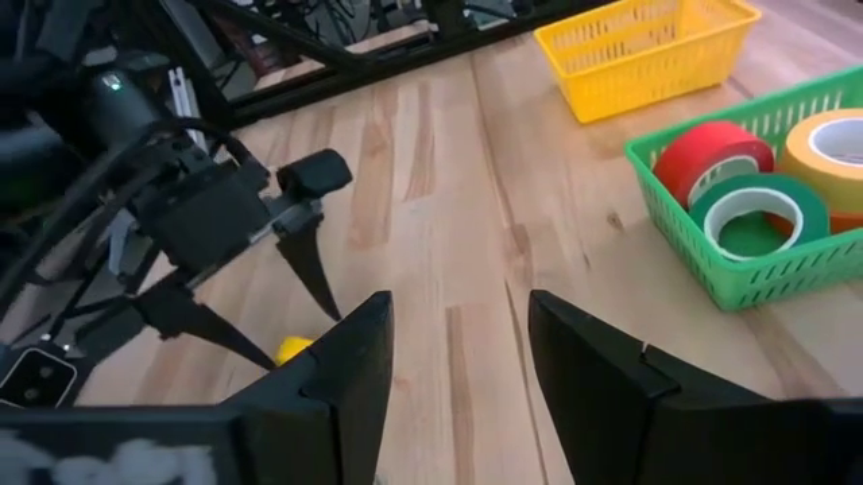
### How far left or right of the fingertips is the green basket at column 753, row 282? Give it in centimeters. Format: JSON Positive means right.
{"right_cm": 14.7}

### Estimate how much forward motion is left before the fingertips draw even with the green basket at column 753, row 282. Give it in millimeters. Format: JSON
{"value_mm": 96}

